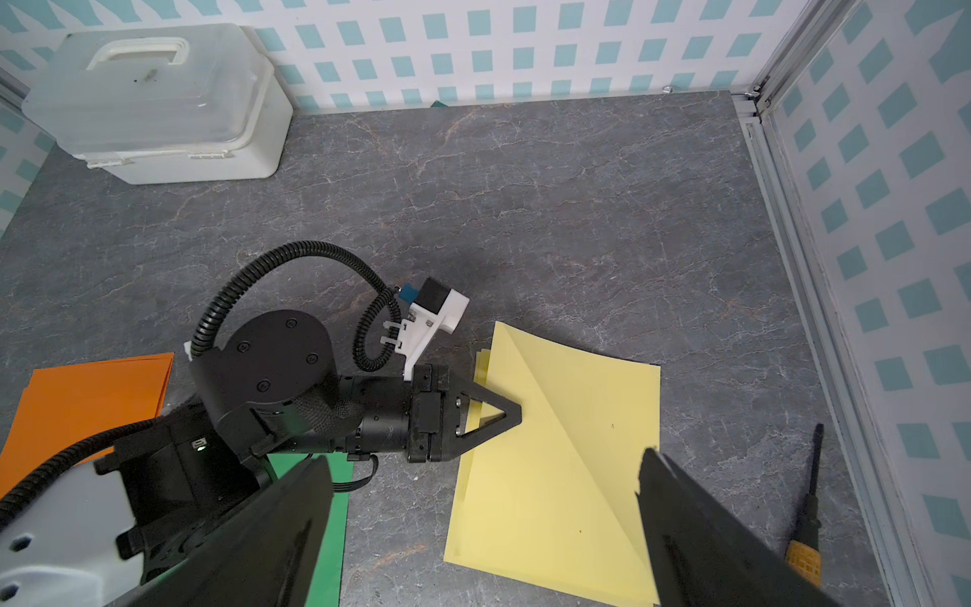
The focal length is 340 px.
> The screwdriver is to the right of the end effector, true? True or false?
True
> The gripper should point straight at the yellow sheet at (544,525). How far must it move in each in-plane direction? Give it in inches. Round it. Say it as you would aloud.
Right: two inches, down: ten inches
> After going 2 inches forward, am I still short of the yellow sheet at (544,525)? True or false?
True
